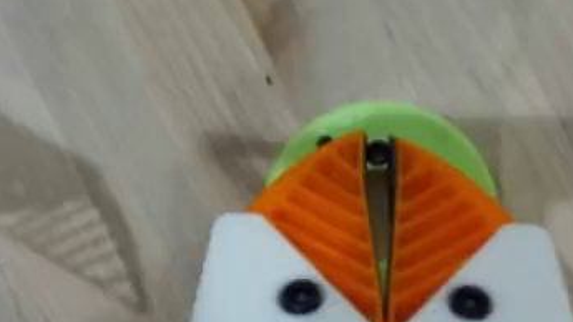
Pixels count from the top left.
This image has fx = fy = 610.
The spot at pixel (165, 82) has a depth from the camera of 10.2 inches.
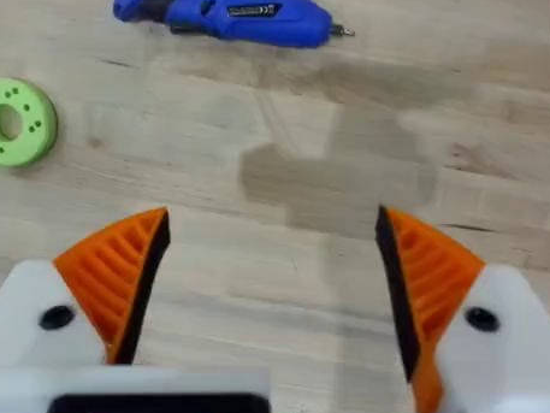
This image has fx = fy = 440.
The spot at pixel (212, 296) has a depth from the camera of 19.5 inches.
